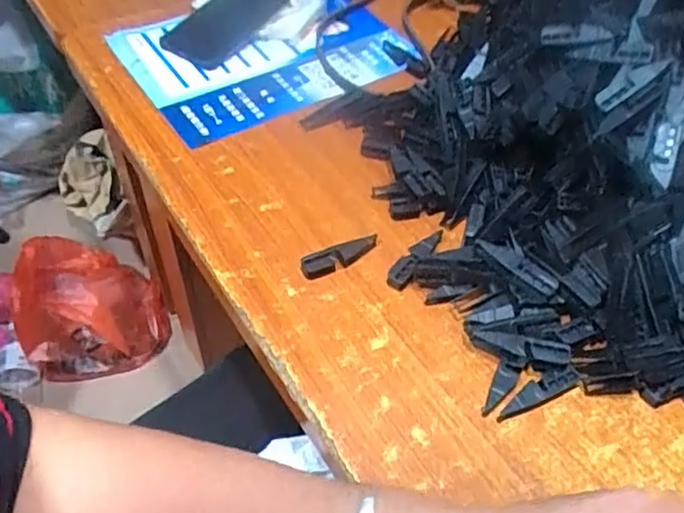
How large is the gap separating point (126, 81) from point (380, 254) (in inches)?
12.79

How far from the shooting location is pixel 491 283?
18.51 inches

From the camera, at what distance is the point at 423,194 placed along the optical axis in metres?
0.526

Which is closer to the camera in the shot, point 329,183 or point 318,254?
point 318,254

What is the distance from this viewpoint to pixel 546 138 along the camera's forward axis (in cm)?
49.2

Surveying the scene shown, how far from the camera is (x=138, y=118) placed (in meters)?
0.584

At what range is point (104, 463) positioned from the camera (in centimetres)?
27.8

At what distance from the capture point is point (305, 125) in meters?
0.604

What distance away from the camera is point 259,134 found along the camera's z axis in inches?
23.37

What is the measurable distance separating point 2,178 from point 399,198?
1025 mm

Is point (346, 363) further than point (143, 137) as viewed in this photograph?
No

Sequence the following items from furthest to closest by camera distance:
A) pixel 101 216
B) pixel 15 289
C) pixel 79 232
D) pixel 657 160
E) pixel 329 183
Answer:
pixel 79 232
pixel 101 216
pixel 15 289
pixel 329 183
pixel 657 160

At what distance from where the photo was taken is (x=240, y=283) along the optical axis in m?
0.475

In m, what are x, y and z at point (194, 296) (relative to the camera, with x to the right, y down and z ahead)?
(-0.275, 0.075, 1.164)

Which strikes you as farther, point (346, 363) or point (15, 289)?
point (15, 289)

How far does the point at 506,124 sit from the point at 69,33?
0.485 meters

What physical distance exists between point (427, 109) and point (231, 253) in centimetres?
24.1

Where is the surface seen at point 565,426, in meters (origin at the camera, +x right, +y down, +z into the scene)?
(0.148, 0.113, 0.414)

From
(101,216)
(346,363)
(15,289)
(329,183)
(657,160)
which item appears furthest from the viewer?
(101,216)

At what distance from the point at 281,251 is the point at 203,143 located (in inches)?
6.24

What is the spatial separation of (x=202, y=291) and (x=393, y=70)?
2.065ft

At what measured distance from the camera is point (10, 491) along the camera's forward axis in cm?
26.4

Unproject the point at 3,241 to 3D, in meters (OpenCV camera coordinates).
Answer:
(-0.692, -0.030, 1.275)
